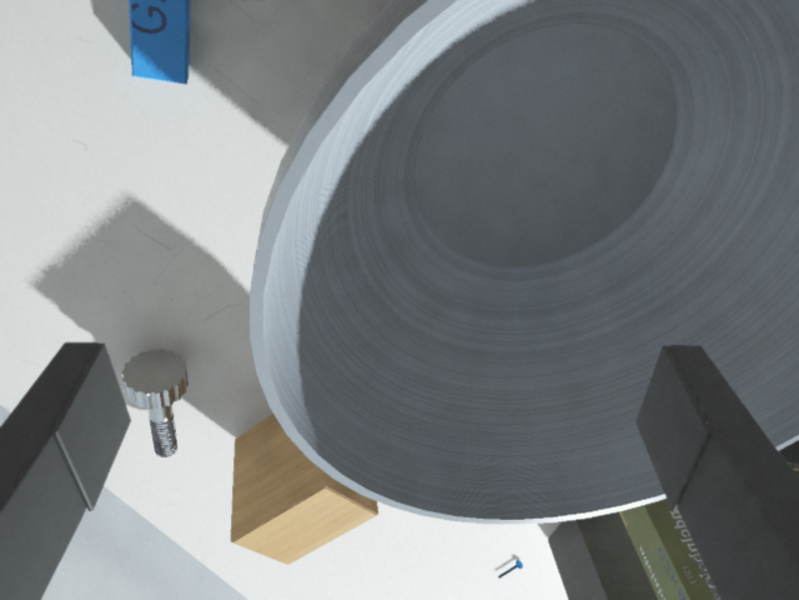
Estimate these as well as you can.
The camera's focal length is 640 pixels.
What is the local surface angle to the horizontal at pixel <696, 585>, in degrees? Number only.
90

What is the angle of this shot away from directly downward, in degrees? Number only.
43

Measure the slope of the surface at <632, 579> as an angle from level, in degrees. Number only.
90

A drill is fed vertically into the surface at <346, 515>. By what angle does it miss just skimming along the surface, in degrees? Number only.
90

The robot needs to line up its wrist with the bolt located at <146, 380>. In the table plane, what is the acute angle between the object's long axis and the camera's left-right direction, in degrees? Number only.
81

